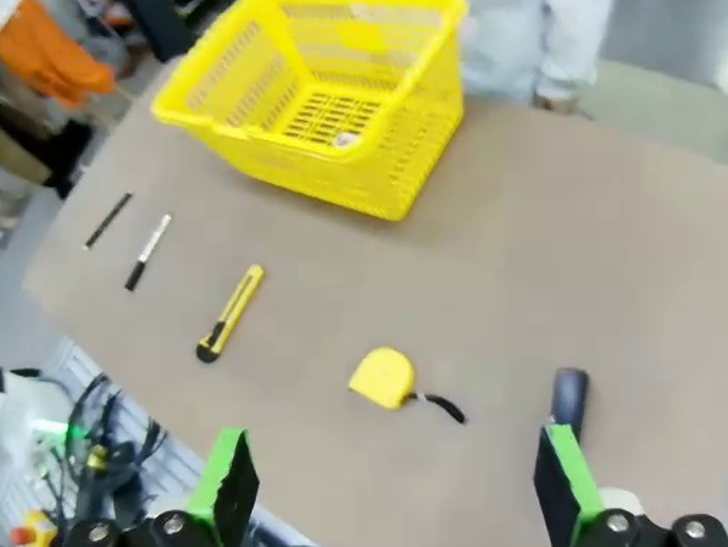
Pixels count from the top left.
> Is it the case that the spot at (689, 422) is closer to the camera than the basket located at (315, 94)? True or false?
true
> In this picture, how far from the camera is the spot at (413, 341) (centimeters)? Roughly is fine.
57 centimeters
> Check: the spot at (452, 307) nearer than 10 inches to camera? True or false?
false
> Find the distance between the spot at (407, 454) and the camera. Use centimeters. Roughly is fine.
51 centimeters
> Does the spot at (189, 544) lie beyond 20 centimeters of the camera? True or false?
false
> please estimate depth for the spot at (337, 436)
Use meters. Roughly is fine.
0.55 meters
